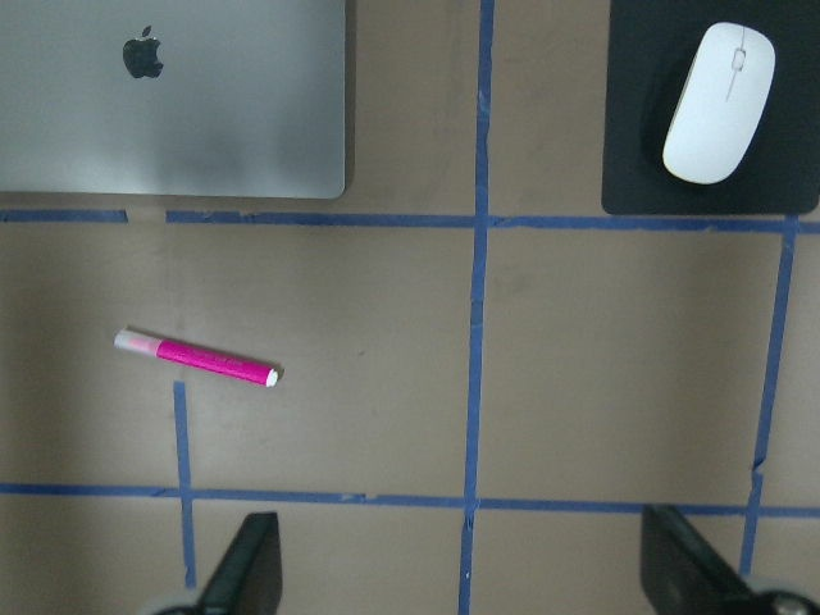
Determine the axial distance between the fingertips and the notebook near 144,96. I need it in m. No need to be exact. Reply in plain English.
0.31 metres.
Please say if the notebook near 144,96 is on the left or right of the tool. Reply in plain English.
I'm going with left.
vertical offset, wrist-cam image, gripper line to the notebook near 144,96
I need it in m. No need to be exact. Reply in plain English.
0.18 metres up in the wrist view.
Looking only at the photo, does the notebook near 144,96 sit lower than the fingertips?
No.
